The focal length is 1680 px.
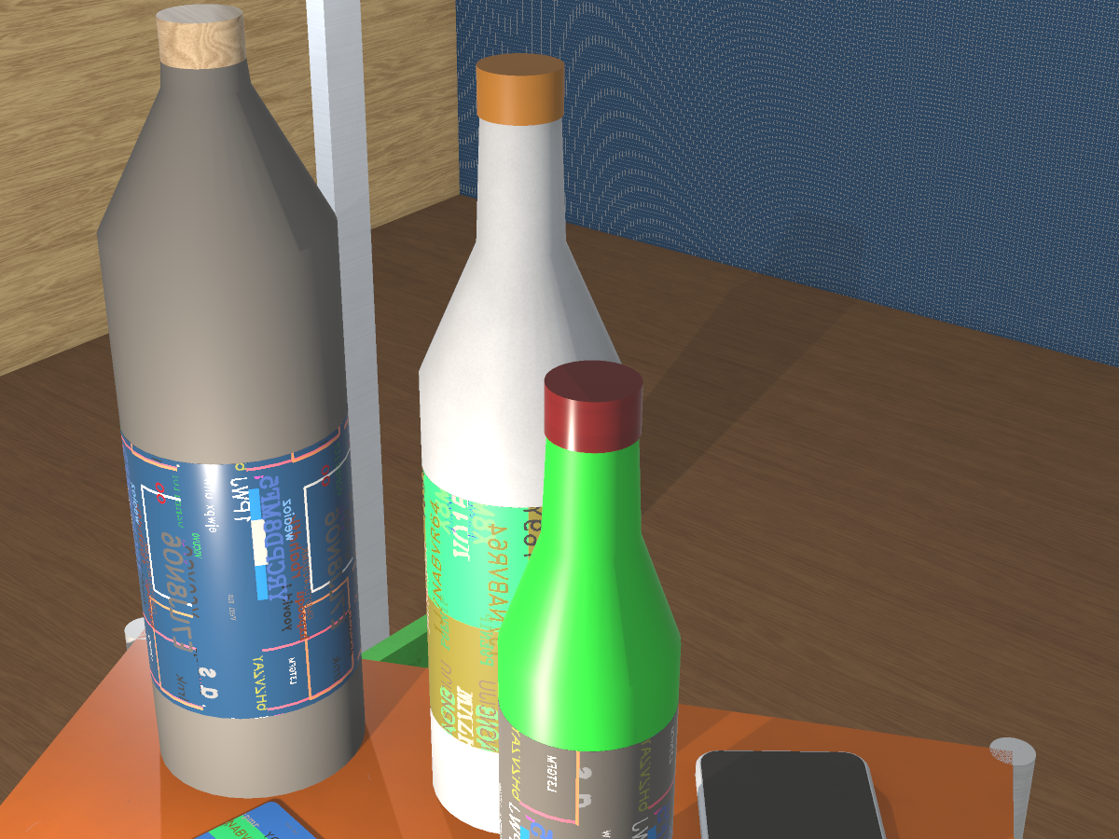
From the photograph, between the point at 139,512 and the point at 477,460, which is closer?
the point at 477,460

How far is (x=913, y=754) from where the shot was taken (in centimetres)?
71.9

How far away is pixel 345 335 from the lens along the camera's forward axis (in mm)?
2265

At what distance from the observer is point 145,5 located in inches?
155.04

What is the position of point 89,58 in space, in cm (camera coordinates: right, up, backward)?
(-107.7, 82.7, -385.2)

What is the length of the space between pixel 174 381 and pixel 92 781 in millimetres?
196

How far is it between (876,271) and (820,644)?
1.600 meters

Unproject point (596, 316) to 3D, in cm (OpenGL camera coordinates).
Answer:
(1.3, 3.7, -60.7)

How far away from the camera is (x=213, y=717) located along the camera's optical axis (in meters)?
0.674

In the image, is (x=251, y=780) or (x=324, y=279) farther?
(x=251, y=780)

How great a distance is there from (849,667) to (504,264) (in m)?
2.389

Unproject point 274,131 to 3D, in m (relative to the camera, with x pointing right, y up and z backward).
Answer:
(-0.103, 0.104, -0.606)

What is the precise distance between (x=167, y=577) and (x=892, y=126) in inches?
144.85

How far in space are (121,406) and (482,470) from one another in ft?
0.472

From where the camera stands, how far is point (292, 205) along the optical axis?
0.603m

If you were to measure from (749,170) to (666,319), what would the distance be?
501mm

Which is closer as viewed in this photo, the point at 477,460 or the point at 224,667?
the point at 477,460

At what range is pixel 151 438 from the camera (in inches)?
24.58

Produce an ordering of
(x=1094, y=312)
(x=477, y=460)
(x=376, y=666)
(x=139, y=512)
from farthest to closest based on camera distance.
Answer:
(x=1094, y=312)
(x=376, y=666)
(x=139, y=512)
(x=477, y=460)

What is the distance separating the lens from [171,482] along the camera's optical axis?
0.628 m

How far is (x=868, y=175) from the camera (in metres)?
4.204

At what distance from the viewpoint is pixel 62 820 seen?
2.221 ft

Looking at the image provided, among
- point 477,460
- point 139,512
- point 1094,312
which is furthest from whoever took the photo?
point 1094,312
